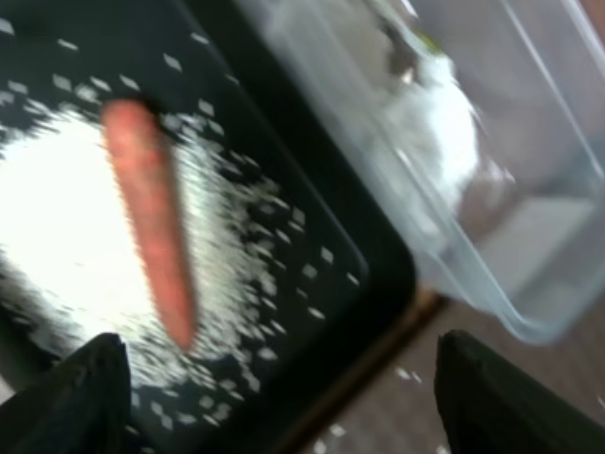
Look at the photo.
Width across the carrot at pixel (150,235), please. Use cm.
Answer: Just about 2.6cm.
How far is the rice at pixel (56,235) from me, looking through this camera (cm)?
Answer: About 25.5cm from the camera.
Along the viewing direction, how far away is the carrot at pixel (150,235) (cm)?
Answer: Around 25.1cm.
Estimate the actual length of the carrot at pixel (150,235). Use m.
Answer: Maybe 0.130m.
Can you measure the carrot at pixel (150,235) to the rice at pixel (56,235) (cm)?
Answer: Around 4.9cm.
